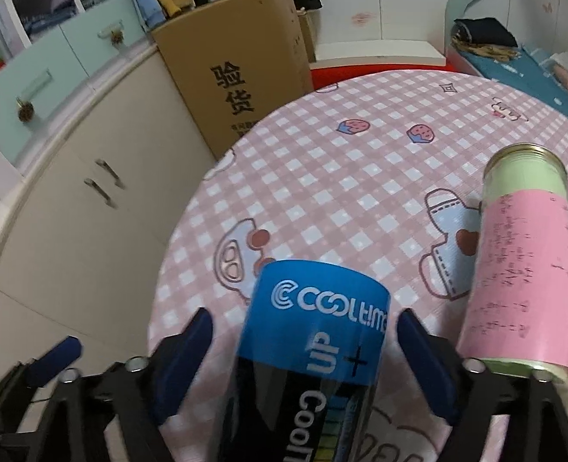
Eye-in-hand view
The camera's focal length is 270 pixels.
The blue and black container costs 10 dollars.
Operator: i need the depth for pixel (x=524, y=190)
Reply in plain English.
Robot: 9.5 cm, roughly.
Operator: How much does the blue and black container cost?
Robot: 10 dollars
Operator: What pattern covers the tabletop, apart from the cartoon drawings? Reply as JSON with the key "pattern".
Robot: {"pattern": "checked"}
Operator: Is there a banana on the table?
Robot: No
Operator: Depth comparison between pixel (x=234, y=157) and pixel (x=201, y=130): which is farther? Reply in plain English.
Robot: Pixel (x=201, y=130) is more distant.
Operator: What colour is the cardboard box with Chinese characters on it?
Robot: Brown
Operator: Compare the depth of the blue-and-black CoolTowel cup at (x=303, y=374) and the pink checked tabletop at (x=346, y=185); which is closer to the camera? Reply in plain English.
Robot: The blue-and-black CoolTowel cup is the nearer one.
